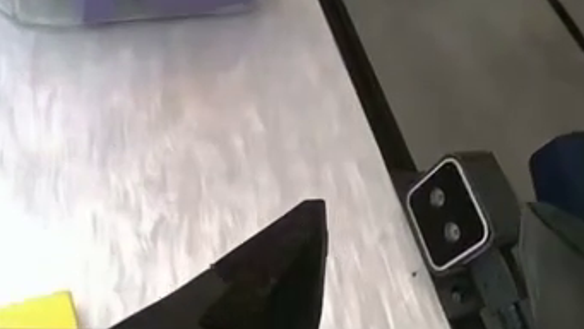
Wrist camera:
Input: camera to pixel column 405, row 93 distance pls
Give it in m.
Output: 1.510 m
Input: how far is pixel column 55, row 281 from pixel column 139, row 53 in real life
Give it in m.
Output: 0.123 m
Input: Does the camera see pixel column 161, row 240 at a greater distance than pixel column 358, row 144? Write 1 for yes and 0 for no.
Output: 0
Input: When you look at this photo, can you tell me which of the two, pixel column 55, row 281 or pixel column 245, row 283, is positioned farther away from the camera that took it?
Output: pixel column 55, row 281
